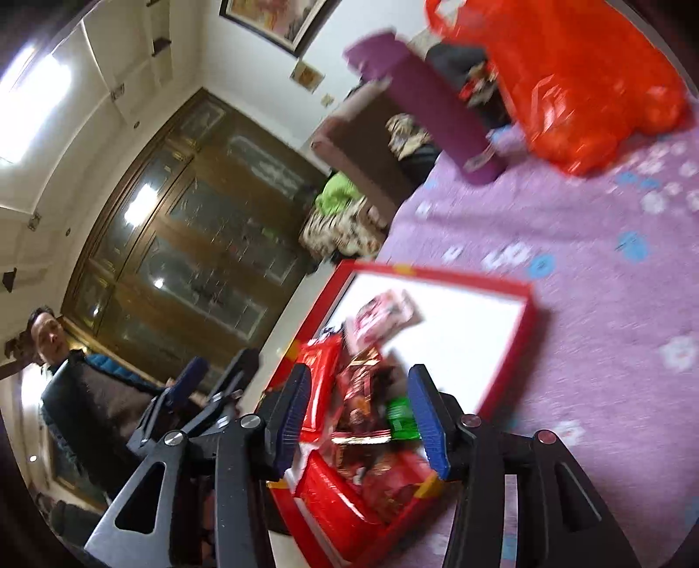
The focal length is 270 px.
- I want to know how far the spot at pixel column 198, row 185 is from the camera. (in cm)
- around 245.7 cm
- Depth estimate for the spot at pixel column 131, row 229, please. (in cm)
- around 212.8 cm
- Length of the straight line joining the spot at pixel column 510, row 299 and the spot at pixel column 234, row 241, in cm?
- around 305.7 cm
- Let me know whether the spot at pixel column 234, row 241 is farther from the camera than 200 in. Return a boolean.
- false
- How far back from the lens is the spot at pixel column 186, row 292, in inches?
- around 100.2 in
